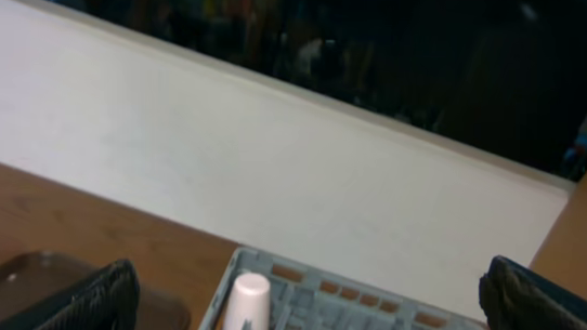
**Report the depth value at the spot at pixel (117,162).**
~0.796 m

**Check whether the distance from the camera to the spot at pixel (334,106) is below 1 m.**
yes

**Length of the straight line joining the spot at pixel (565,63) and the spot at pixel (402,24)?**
~0.326 m

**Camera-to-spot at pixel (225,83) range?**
~0.715 m

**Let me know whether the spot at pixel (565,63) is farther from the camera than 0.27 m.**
yes

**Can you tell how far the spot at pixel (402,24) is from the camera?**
~0.663 m

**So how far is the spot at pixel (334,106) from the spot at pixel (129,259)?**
~0.493 m

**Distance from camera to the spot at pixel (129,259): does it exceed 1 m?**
no

